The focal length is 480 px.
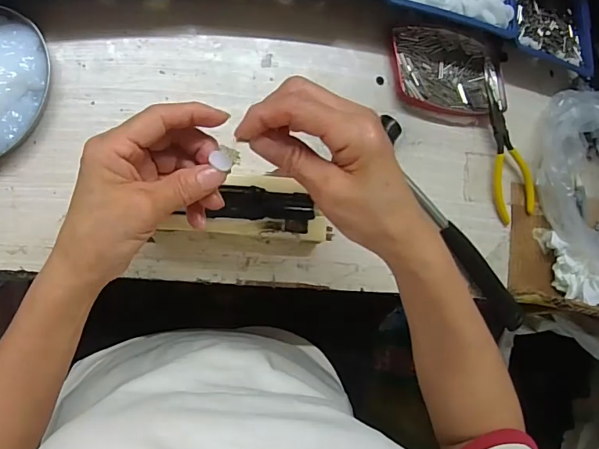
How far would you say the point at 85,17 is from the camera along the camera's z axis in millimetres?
348

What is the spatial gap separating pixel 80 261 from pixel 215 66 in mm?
210

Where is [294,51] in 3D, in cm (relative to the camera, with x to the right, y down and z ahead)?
(0.3, -14.4, 39.2)

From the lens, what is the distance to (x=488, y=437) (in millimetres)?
311

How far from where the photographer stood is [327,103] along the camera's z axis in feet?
0.82

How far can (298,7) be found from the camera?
39.4cm

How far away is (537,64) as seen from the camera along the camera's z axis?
463 mm

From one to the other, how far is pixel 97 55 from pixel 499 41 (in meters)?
0.39

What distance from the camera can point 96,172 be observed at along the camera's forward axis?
23.6 cm

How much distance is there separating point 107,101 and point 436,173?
0.29m

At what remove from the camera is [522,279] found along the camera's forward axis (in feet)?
1.46

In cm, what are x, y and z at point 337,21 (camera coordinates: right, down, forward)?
(4.5, -17.8, 40.6)

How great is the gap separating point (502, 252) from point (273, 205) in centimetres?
23.9

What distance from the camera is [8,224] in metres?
0.33

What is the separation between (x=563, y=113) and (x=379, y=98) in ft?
0.61

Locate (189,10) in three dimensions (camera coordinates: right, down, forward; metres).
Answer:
(-0.079, -0.181, 0.371)

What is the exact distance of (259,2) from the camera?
1.252 ft
